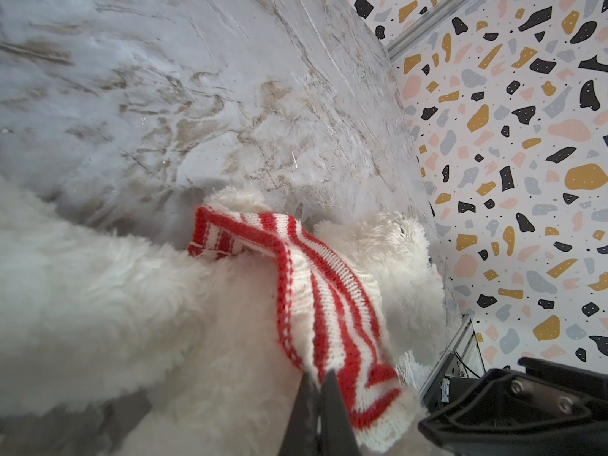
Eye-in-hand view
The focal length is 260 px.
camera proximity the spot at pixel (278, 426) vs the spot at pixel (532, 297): The spot at pixel (278, 426).
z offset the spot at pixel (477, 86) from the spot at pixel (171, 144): 45.4 cm.
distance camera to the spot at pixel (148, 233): 16.2 cm.
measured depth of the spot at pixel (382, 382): 10.8 cm.
